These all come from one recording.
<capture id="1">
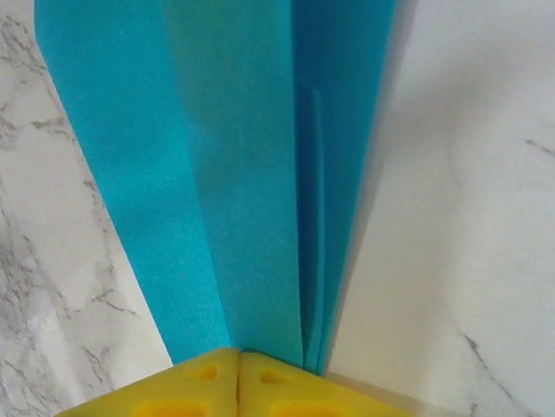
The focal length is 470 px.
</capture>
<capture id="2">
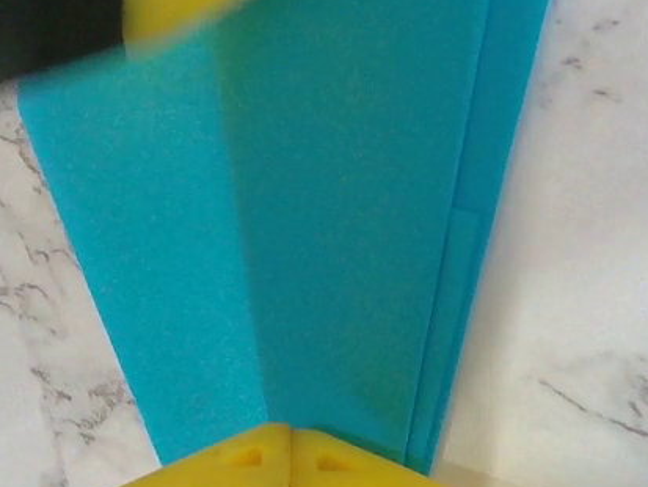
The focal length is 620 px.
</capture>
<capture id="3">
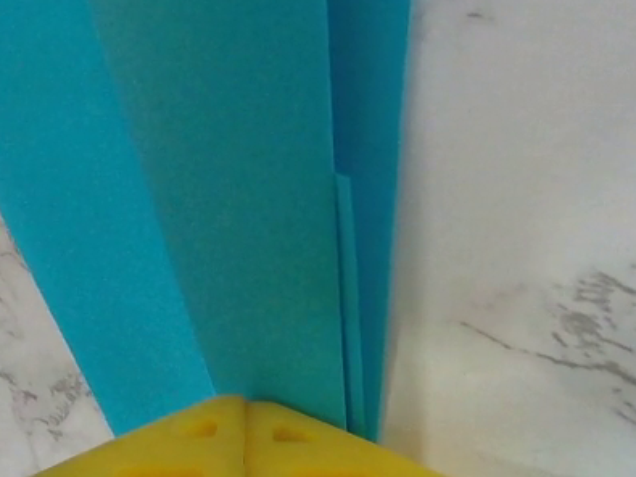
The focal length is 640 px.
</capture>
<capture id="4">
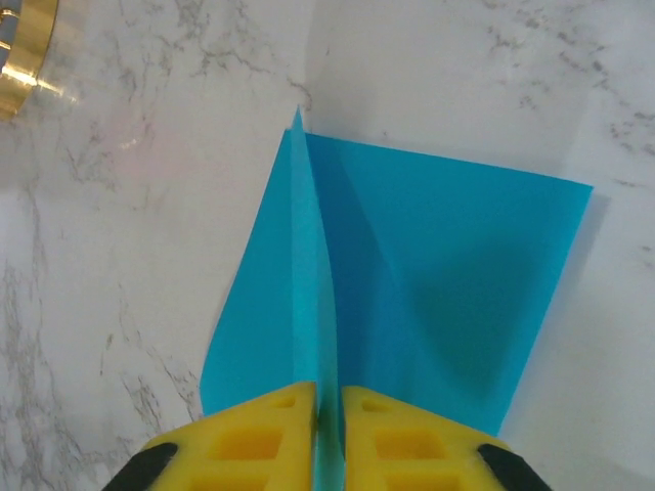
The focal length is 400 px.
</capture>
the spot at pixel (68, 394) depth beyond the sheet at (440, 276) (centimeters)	11.6
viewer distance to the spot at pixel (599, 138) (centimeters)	8.4
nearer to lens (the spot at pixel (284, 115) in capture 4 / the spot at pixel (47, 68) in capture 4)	spot at pixel (284, 115) in capture 4
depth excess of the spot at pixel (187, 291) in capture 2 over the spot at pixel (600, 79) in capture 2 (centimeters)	3.0
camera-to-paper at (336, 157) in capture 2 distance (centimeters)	8.9
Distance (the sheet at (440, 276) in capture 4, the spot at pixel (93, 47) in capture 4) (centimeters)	27.1
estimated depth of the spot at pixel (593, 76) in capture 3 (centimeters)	6.8
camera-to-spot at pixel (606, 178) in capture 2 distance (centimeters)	7.5
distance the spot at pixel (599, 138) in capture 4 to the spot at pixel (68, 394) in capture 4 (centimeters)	25.5
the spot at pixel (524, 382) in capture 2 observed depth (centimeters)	8.1
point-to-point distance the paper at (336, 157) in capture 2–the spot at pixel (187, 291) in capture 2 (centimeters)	3.6
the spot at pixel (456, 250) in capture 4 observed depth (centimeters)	9.6
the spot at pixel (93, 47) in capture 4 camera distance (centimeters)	25.3
